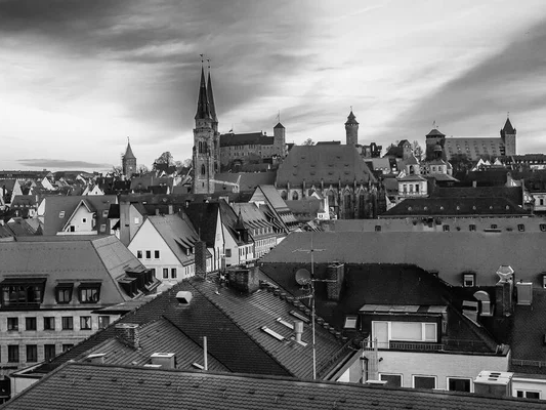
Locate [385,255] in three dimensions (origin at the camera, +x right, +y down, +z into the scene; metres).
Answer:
(7.35, 3.31, 46.08)

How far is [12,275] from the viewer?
44.7 m

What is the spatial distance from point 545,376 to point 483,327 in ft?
11.9

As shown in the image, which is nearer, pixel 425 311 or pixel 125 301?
pixel 425 311

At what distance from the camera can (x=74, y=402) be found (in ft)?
53.7

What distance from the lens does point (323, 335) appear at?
2898cm

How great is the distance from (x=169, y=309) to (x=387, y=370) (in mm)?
10286

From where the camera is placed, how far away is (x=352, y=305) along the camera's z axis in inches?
1328

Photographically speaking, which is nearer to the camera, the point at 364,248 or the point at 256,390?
the point at 256,390

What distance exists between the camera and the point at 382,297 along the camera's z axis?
111ft

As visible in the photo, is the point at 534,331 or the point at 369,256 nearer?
the point at 534,331

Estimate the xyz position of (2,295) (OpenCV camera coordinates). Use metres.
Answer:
(-16.88, 5.66, 43.67)

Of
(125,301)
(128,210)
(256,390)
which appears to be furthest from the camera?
(128,210)

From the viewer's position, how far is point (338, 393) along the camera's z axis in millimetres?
15490

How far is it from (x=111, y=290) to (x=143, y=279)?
3448 millimetres

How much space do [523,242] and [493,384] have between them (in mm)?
27881

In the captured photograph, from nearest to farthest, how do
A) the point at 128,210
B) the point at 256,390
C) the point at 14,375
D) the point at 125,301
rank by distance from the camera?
1. the point at 256,390
2. the point at 14,375
3. the point at 125,301
4. the point at 128,210

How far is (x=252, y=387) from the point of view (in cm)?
1599

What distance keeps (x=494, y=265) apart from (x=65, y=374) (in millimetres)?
31700

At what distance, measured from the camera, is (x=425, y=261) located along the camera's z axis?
4478 cm

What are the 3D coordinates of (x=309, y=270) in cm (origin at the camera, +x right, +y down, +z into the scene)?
(192, 338, 3667)

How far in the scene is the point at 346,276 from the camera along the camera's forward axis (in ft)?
117

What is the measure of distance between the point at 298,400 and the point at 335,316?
1824cm
